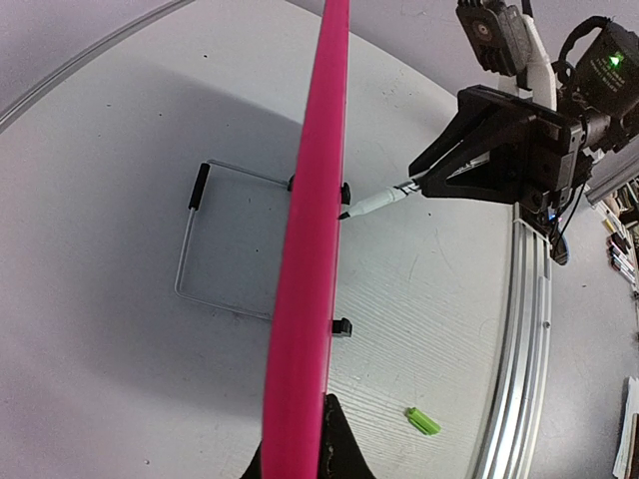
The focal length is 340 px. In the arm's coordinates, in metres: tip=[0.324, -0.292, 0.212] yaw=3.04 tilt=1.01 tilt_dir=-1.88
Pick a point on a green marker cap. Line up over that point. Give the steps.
Green marker cap: pixel (415, 416)
Going straight down, the gripper lands at: (238, 407)
Gap right in the image ≈ 0.180 m
Gap up in the image ≈ -0.012 m
Image right, in the arm's axes = (cos(yaw), sin(yaw)) = (cos(3.04), sin(3.04)) = (-0.995, 0.101)
Image up, in the arm's axes = (-sin(yaw), cos(yaw)) = (-0.101, -0.995)
Move = gap right × image right + gap up × image up = 0.180 × (-0.995, 0.101) + (-0.012) × (-0.101, -0.995) = (-0.178, 0.030) m
Goal = tip + move = (0.324, -0.292) + (-0.178, 0.030) = (0.146, -0.262) m
Length of the move = √((-0.178)² + 0.030²) = 0.181 m
Lined up before moving (within 0.02 m)? 0.181 ≥ 0.02, so no
